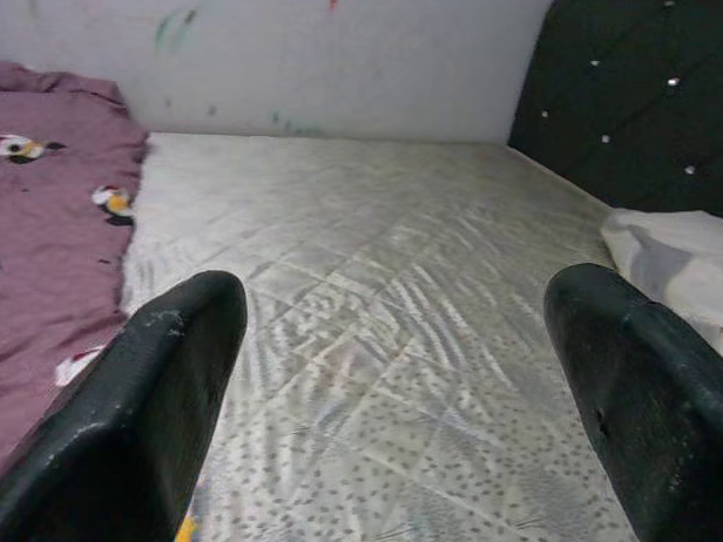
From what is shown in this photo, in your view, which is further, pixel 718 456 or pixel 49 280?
pixel 49 280

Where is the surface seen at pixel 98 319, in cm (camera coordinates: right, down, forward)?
(-34.0, 6.3, 61.6)

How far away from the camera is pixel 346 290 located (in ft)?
2.597

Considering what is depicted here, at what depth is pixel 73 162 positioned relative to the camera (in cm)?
97.1

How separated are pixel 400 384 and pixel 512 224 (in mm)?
631

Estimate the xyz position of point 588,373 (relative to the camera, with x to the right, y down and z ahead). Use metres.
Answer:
(0.041, 0.018, 0.085)

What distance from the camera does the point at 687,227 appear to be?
0.879 meters

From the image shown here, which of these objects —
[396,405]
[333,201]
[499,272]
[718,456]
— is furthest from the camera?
[333,201]

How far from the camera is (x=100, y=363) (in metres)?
0.065

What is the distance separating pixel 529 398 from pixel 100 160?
948mm

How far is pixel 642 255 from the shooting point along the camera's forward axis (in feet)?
2.841

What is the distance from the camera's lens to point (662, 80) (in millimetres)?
1150

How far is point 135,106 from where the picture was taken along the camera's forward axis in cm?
125.7

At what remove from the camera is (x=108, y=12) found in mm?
1139

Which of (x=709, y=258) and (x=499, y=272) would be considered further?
(x=499, y=272)

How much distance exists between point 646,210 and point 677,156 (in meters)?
0.148

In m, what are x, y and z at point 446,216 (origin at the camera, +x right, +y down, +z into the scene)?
(0.196, -0.126, 1.101)

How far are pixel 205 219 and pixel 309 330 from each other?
0.368 metres

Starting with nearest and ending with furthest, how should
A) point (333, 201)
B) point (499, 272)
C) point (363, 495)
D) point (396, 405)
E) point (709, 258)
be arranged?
point (363, 495)
point (396, 405)
point (709, 258)
point (499, 272)
point (333, 201)

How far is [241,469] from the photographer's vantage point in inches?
19.45

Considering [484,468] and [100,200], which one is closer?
[484,468]

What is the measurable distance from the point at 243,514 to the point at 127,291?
1.321 ft

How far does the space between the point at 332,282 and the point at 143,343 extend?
739 mm
